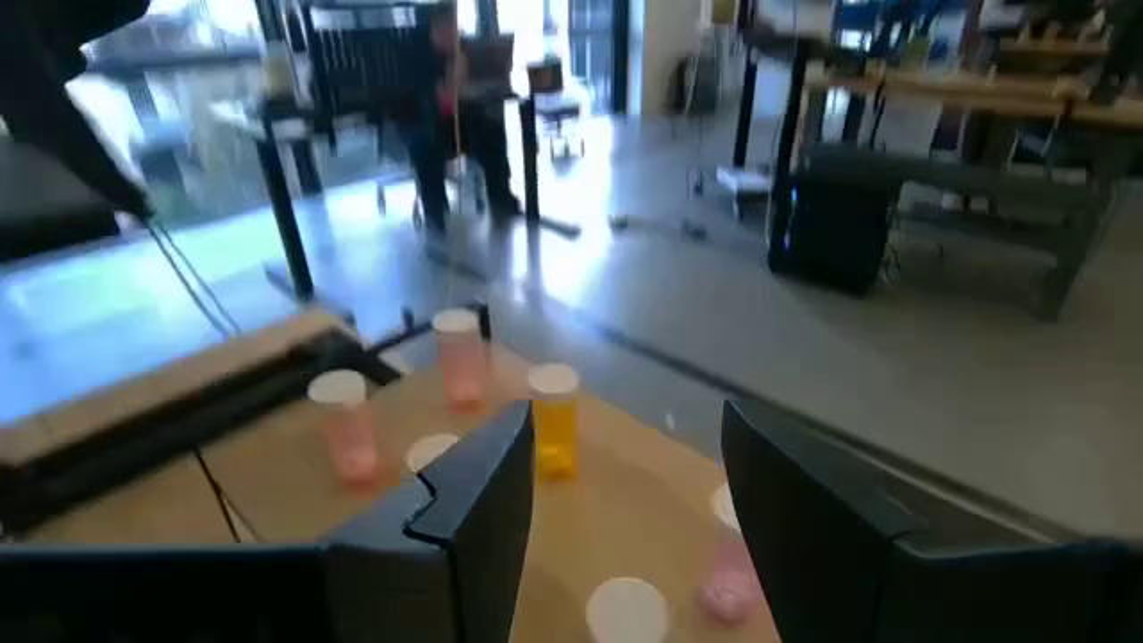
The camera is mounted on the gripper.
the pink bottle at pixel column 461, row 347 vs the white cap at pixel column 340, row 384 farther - the pink bottle
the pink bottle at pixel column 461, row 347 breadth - 1.1 inches
